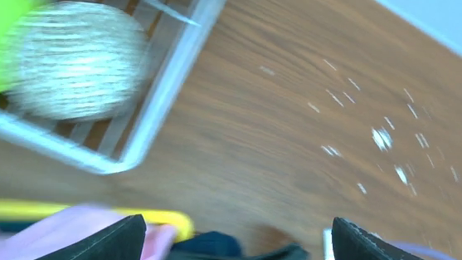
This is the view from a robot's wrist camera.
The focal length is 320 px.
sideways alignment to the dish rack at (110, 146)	left: 5.9 inches
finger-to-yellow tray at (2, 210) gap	9.1 inches
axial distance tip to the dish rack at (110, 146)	7.1 inches
